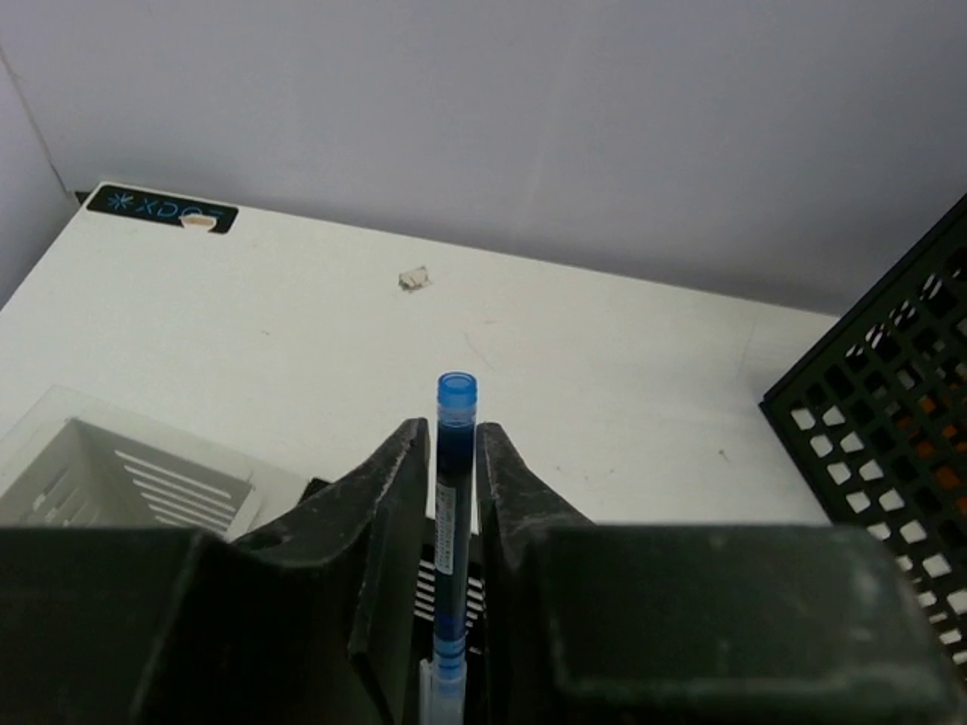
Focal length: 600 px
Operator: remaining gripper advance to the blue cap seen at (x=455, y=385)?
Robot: 7 mm
